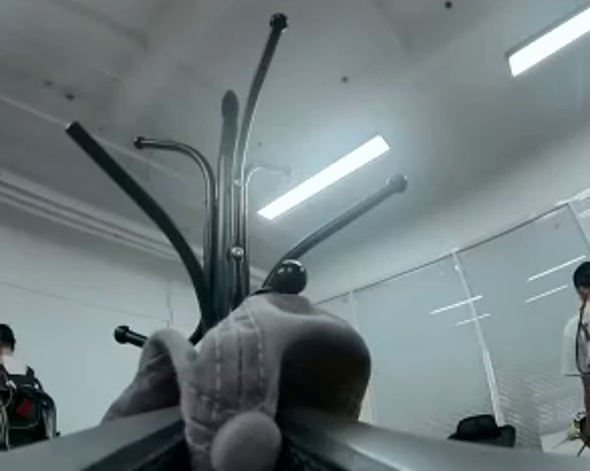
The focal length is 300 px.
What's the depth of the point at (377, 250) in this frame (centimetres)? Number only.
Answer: 349.2
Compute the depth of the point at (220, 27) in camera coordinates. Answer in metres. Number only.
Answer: 2.208
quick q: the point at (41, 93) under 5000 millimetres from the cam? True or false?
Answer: True.
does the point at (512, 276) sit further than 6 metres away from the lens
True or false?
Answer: False.
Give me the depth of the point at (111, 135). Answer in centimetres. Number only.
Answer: 283.8
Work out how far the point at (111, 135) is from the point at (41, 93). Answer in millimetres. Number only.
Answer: 858
